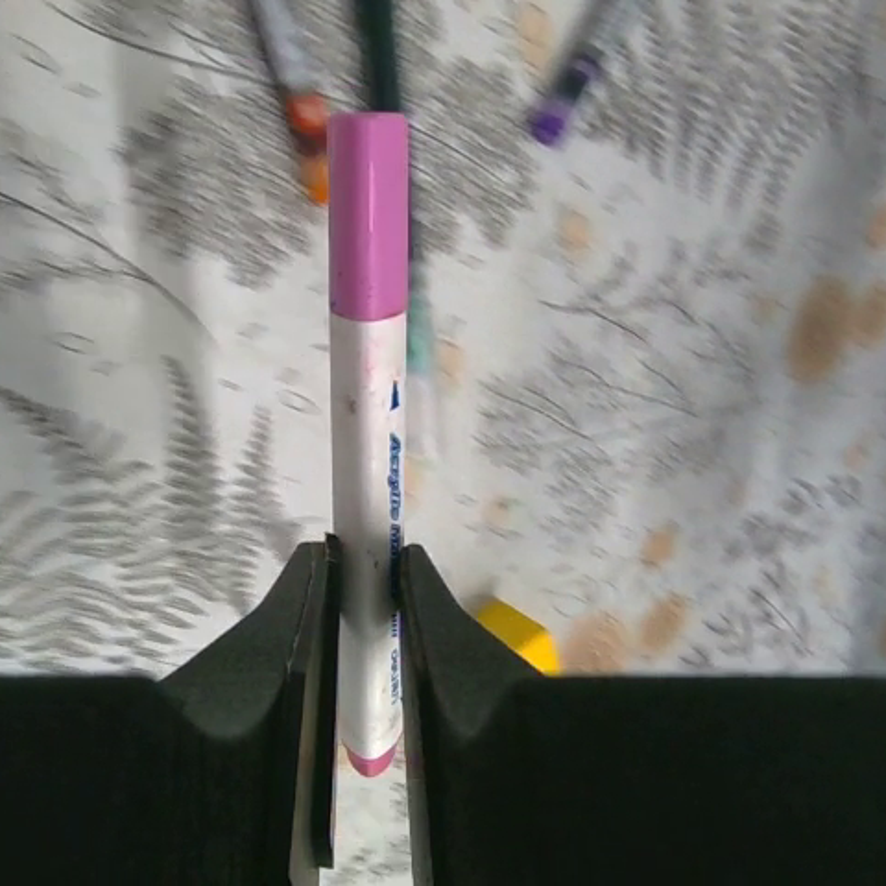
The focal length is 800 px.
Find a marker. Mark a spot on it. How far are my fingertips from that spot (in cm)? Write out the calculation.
Where the fingertips would meet: at (366, 552), depth ≈ 14.9 cm
Marker: at (366, 133), depth ≈ 10.6 cm
Forward = object depth - fingertip depth = 10.6 - 14.9 = -4.3 cm
Right of the fingertips ≈ 0.1 cm
Down from the fingertips ≈ -6.1 cm
Straight-line distance = √(forward² + right² + down²) = √((-4.3)² + 0.1² + (-6.1)²) = 7.5 cm
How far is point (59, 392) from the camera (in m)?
0.18
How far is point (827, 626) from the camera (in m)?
0.41
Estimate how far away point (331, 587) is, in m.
0.12
